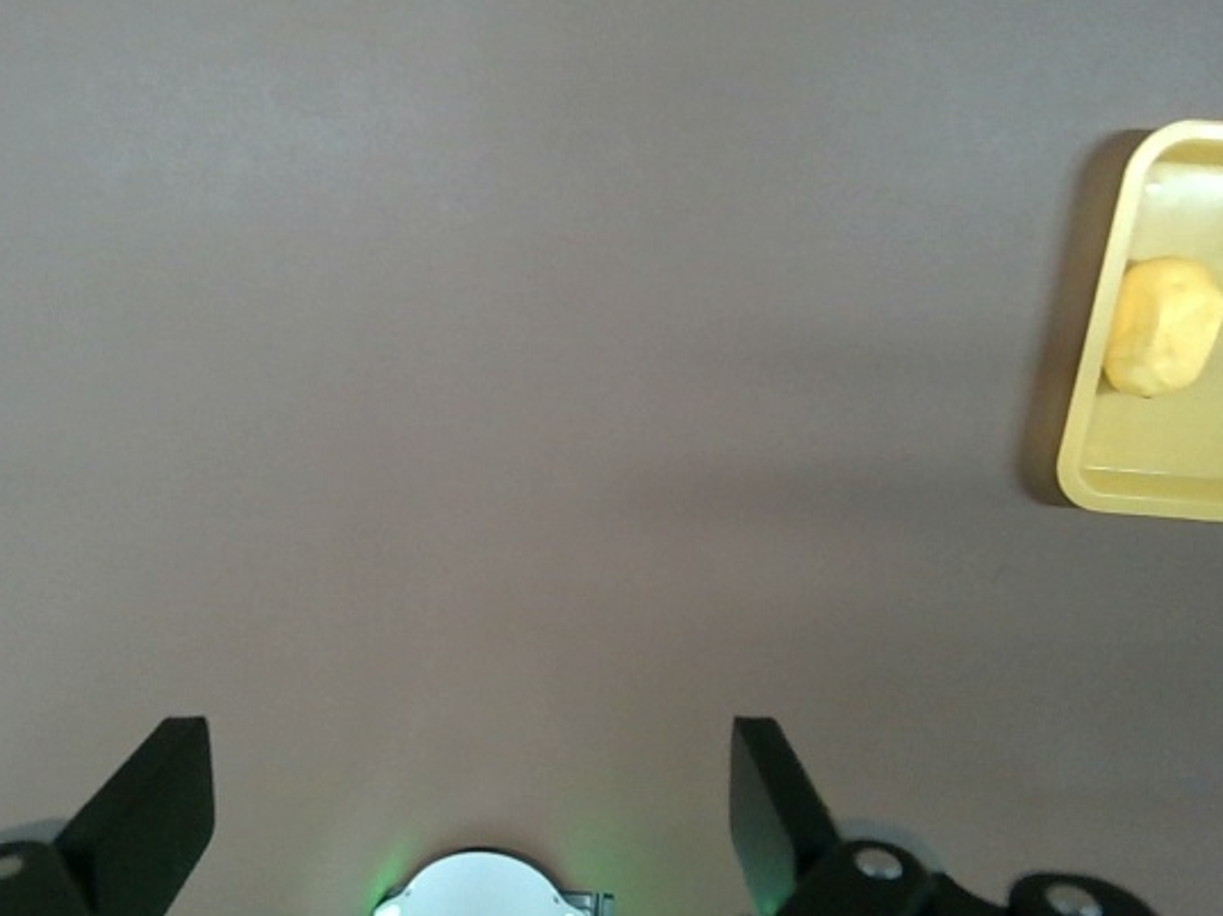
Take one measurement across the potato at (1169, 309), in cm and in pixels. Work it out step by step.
True span ≈ 9.2 cm
Edges: (1148, 396), (1181, 261)
Apparent span = √((1181 - 1148)² + (396 - 261)²) = 139 px
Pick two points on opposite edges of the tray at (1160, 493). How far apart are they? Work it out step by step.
True span ≈ 25.7 cm
Edges: (1153, 133), (1153, 513)
Apparent span = 513 - 133 = 380 px
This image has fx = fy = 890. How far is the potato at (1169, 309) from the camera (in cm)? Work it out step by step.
Depth = focal length × true span / apparent span = 890 × 9.2 / 139 = 58.9 cm
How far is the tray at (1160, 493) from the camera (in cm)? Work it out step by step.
Depth = focal length × true span / apparent span = 890 × 25.7 / 380 = 60.2 cm
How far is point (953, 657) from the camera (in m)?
0.670
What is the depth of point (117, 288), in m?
0.640
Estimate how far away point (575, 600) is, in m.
0.677
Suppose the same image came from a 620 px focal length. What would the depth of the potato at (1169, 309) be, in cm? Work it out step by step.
Depth = focal length × true span / apparent span = 620 × 9.2 / 139 = 41.0 cm
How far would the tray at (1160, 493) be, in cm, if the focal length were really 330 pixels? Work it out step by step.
Depth = focal length × true span / apparent span = 330 × 25.7 / 380 = 22.3 cm
